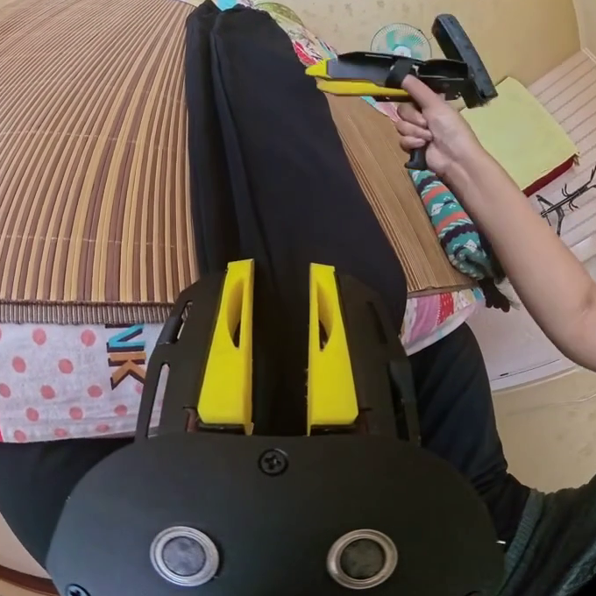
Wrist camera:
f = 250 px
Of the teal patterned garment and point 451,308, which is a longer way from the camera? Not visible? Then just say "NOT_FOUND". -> teal patterned garment
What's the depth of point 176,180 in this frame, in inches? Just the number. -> 6.7
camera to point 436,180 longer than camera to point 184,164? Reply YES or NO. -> YES
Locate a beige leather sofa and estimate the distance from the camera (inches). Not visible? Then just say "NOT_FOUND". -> NOT_FOUND
